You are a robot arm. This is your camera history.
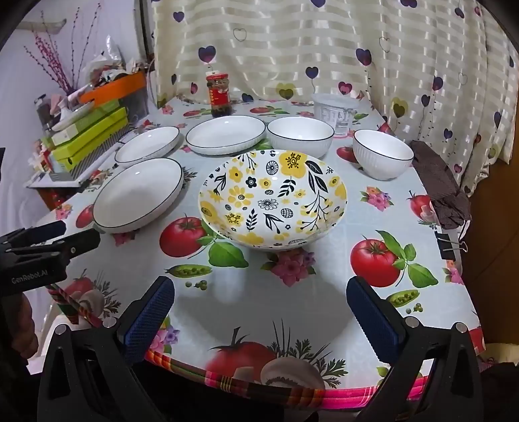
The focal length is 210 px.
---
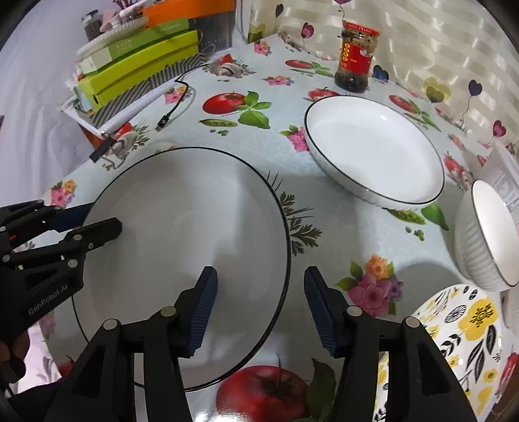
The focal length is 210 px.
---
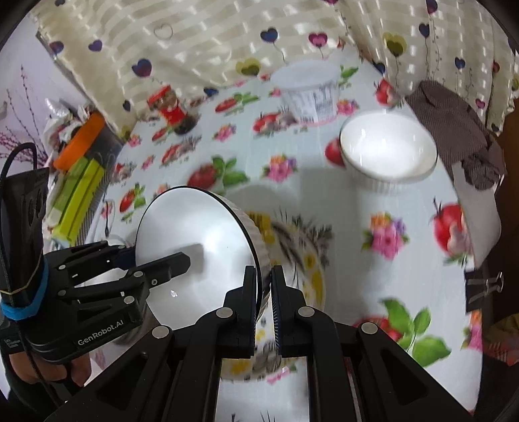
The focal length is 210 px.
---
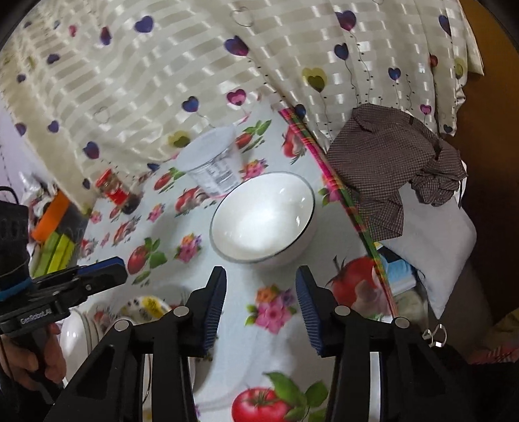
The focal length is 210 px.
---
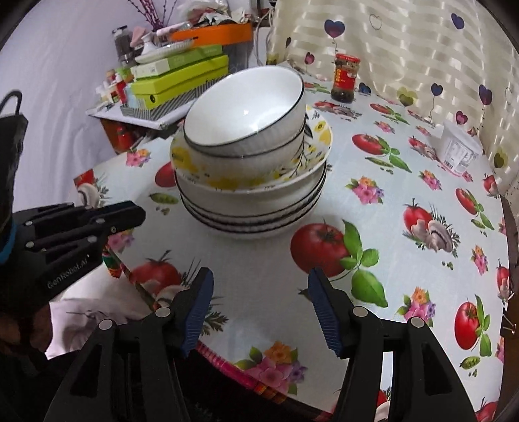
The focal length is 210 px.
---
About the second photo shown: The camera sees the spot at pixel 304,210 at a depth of 17.6 cm.
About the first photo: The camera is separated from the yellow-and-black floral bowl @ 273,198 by 28.5 cm.
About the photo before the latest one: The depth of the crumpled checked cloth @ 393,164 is 41.1 cm.
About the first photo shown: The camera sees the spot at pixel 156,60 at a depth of 48.7 cm.
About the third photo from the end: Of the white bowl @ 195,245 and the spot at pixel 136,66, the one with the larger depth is the spot at pixel 136,66.
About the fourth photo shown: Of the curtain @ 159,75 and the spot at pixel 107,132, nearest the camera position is the curtain @ 159,75.
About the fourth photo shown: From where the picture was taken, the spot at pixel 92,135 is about 43.5 cm away.
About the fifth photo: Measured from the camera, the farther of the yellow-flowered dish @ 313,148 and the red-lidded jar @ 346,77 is the red-lidded jar.
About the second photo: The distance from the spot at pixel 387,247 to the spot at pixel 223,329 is 14.8 cm.
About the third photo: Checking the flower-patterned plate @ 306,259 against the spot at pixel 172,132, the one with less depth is the flower-patterned plate @ 306,259.
